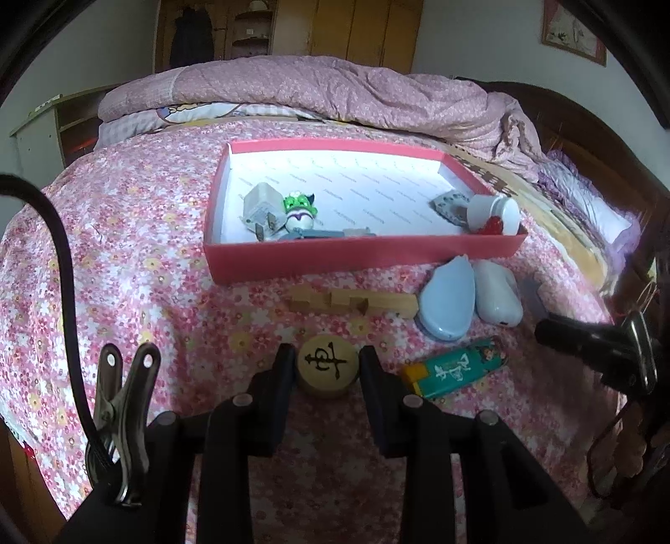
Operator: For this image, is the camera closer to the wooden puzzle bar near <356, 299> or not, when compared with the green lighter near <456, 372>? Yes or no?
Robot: No.
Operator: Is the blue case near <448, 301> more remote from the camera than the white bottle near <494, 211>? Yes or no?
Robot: No.
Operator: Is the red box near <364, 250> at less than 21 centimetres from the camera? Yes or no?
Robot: Yes.
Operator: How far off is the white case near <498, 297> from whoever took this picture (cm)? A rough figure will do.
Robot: 16 centimetres.
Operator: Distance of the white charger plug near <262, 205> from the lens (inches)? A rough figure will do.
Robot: 7 inches.
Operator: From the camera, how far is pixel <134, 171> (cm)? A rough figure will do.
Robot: 23 centimetres.
